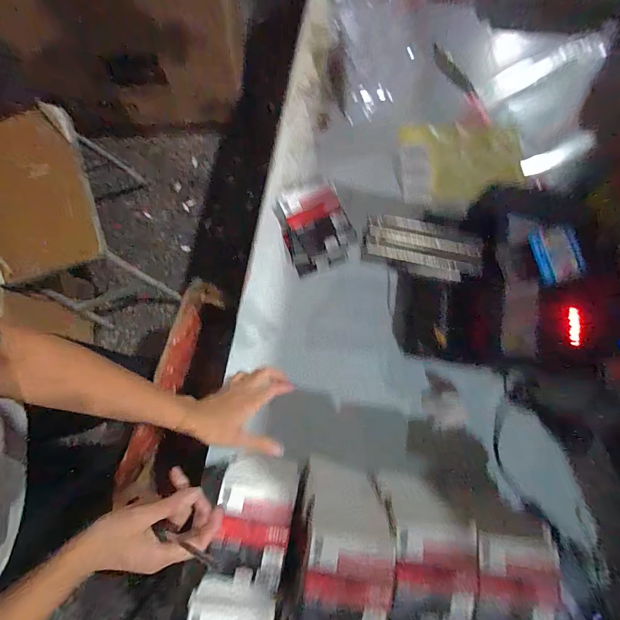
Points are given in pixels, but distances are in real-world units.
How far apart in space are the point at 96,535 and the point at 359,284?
481 mm

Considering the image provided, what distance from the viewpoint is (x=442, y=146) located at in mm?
655

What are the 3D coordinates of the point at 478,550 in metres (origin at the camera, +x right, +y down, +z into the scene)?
(0.212, 0.302, 0.419)

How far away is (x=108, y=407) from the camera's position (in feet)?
1.219

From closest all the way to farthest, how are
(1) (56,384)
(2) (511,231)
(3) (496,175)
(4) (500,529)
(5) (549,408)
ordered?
(1) (56,384), (4) (500,529), (2) (511,231), (5) (549,408), (3) (496,175)

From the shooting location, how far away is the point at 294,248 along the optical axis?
2.015 ft

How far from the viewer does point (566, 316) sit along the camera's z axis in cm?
48.4

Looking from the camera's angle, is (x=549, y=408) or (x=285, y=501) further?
(x=549, y=408)

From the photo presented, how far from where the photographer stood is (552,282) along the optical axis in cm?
48.3

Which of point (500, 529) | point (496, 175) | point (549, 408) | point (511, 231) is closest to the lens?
point (500, 529)

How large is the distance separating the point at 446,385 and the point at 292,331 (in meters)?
0.278

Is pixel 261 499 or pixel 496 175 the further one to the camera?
pixel 496 175

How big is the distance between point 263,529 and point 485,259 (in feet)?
1.624

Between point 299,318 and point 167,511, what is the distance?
13.86 inches

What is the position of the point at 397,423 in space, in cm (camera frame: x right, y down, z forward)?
(14.8, 19.3, 56.7)

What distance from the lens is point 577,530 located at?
526 millimetres

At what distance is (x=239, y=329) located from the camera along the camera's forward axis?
0.592 meters

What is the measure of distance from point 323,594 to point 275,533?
84mm

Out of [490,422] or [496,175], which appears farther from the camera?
[496,175]

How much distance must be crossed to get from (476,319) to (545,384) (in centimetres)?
15.4

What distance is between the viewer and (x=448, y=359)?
1.832ft

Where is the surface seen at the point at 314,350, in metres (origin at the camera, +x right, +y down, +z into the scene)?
(0.008, 0.071, 0.584)

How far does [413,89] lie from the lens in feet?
2.125
